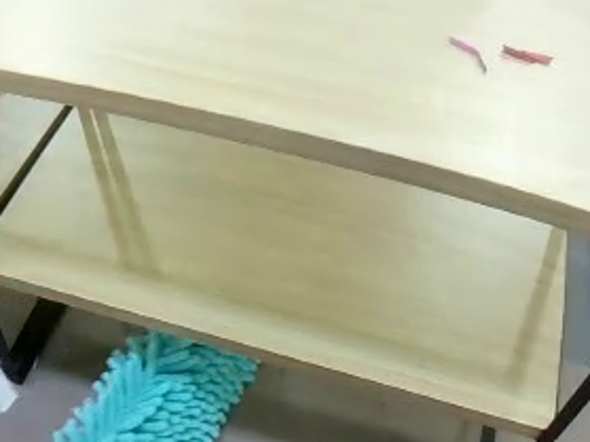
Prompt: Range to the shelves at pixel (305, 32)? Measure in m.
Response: The depth is 0.379 m.

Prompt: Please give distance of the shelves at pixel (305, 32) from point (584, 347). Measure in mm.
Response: Just about 1198 mm.

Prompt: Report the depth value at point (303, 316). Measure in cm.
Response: About 48.4 cm from the camera.

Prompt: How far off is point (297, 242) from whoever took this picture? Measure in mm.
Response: 523 mm or so.

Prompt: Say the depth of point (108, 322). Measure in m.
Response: Close to 0.653 m.

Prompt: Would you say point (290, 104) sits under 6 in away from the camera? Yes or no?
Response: No

